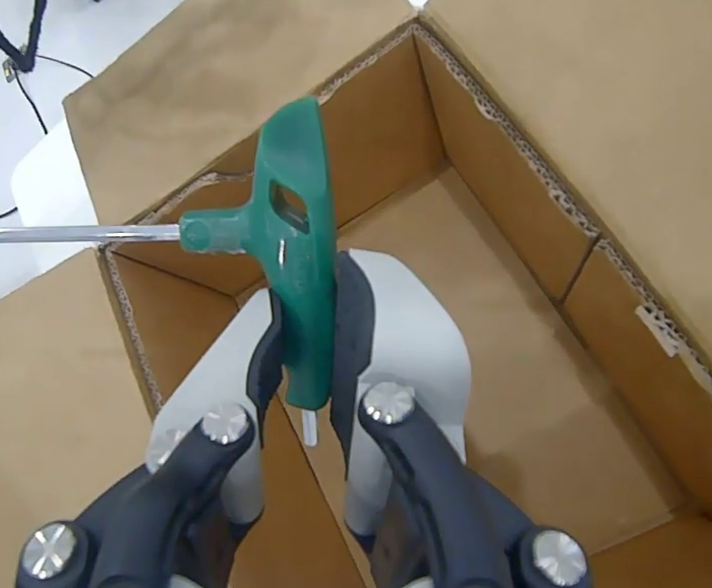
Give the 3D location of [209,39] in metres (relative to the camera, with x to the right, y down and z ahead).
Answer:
(-0.093, -0.160, 0.291)

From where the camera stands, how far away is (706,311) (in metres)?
0.180

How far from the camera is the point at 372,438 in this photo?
0.272 ft

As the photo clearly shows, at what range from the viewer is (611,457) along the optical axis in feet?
1.049

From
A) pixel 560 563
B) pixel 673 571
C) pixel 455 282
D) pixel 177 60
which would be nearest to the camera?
pixel 560 563

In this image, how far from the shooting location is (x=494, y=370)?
1.156ft

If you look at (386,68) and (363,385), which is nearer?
(363,385)

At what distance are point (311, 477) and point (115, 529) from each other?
0.321 meters

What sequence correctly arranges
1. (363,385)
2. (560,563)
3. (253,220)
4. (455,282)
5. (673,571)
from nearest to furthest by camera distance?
(560,563)
(363,385)
(253,220)
(673,571)
(455,282)

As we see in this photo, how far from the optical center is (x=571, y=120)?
0.208m

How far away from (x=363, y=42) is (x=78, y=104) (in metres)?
0.206

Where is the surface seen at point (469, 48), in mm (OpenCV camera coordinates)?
(54, -119, 233)

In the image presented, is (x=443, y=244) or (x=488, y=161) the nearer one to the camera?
(x=488, y=161)

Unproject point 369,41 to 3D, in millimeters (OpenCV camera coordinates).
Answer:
(6, -136, 257)

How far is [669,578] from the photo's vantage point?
0.743 feet

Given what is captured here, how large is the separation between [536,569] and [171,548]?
52mm

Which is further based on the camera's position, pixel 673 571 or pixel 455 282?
pixel 455 282

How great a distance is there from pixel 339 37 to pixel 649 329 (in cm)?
21.3

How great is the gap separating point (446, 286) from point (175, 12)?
269 millimetres

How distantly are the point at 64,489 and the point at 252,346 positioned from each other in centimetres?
22.0

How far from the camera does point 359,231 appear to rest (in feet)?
1.324

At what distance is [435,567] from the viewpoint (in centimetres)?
6.6

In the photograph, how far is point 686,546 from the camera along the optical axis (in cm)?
25.0
